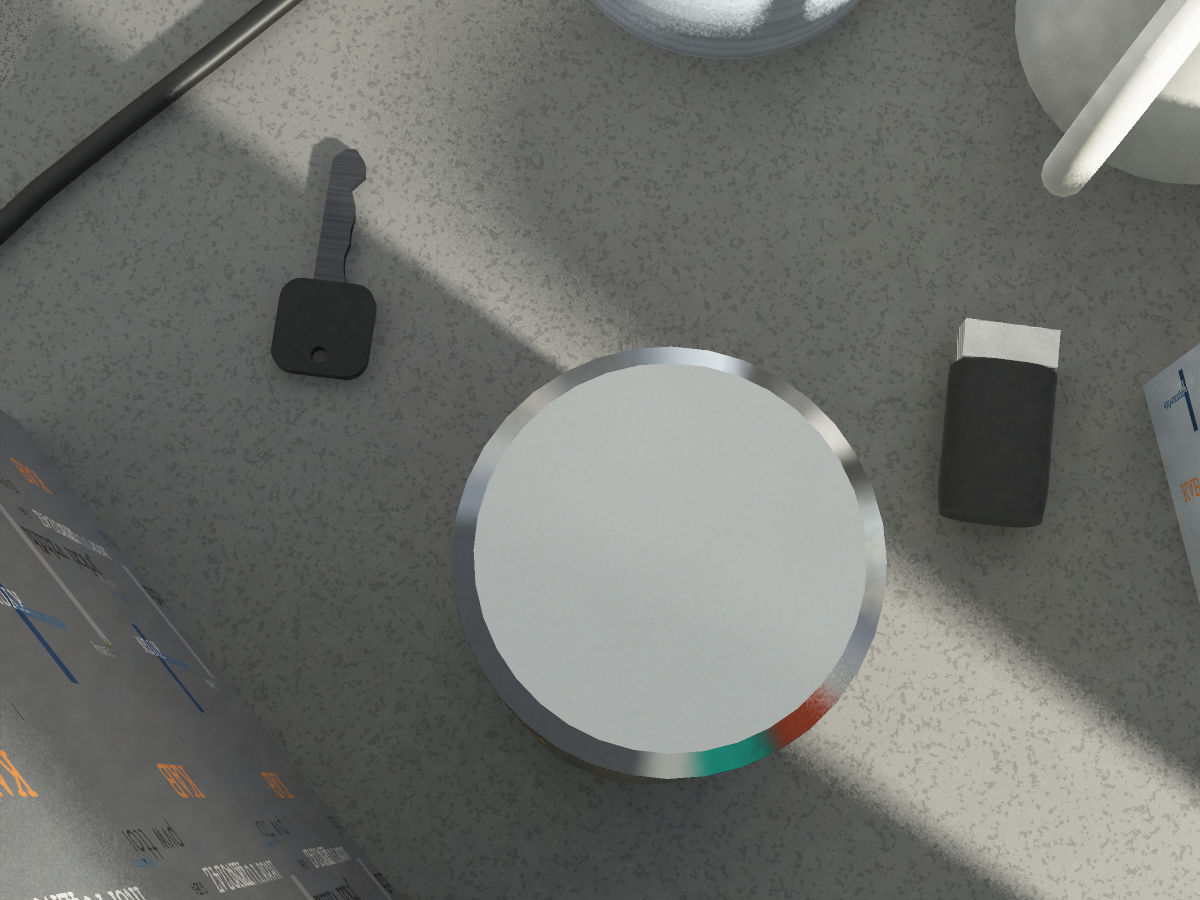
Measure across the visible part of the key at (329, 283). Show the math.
True size ≈ 5.7 cm
Opposite edges: (316, 376), (350, 149)
Size in pixels = √((350 - 316)² + (376 - 149)²) = 230 px
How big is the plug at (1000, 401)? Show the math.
True size ≈ 4.7 cm
Opposite edges: (989, 524), (1008, 323)
Size in pixels = √((1008 - 989)² + (524 - 323)²) = 202 px
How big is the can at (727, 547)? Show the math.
True size ≈ 7.3 cm
Opposite edges: (459, 615), (878, 510)
Size in pixels = √((878 - 459)² + (615 - 510)²) = 432 px
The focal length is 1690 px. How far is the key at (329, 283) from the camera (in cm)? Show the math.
Distance from the camera = focal length × true size / size in pixels = 1690 × 5.7 / 230 = 41.9 cm
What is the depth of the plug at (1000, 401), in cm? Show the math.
Distance from the camera = focal length × true size / size in pixels = 1690 × 4.7 / 202 = 39.3 cm
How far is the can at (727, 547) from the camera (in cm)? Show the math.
Distance from the camera = focal length × true size / size in pixels = 1690 × 7.3 / 432 = 28.6 cm
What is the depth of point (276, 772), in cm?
35.1
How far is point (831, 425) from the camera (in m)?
0.29
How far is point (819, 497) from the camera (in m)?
0.28
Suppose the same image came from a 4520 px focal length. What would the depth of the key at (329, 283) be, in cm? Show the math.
Distance from the camera = focal length × true size / size in pixels = 4520 × 5.7 / 230 = 112.0 cm
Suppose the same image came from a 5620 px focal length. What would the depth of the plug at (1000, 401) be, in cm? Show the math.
Distance from the camera = focal length × true size / size in pixels = 5620 × 4.7 / 202 = 130.8 cm
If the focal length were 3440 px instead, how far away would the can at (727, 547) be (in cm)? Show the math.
Distance from the camera = focal length × true size / size in pixels = 3440 × 7.3 / 432 = 58.1 cm
